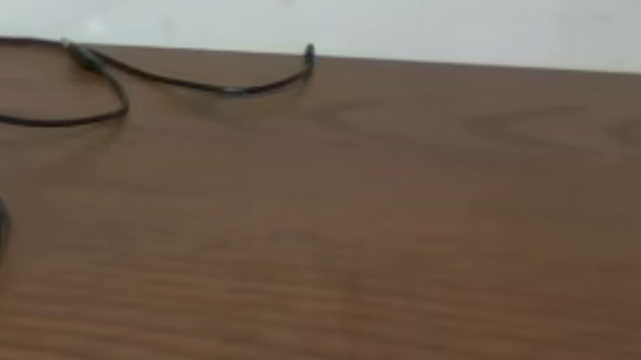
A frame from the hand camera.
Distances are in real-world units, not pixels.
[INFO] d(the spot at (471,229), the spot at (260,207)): 4.6in
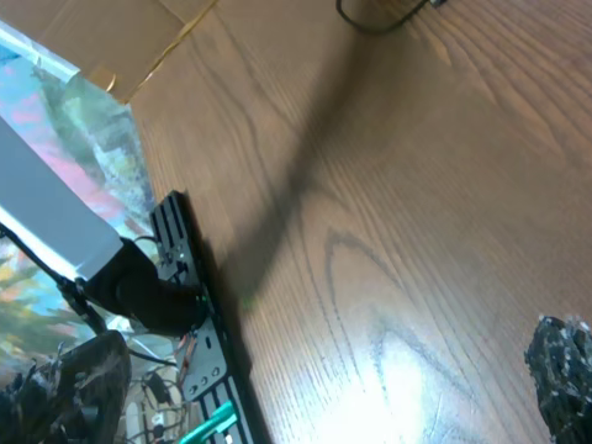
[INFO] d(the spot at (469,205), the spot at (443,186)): 1.3in
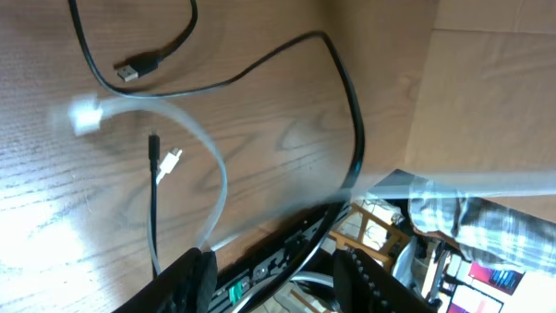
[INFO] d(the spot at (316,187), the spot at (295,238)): 4.2in
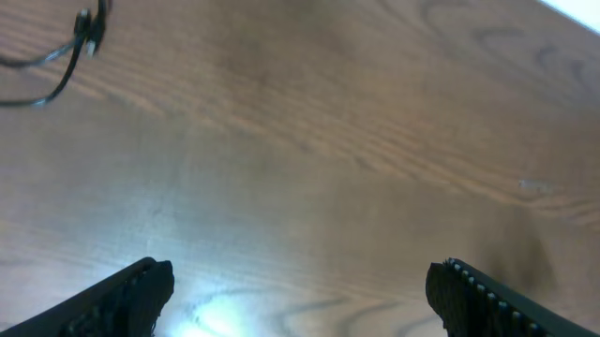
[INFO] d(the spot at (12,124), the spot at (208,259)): 9.5in
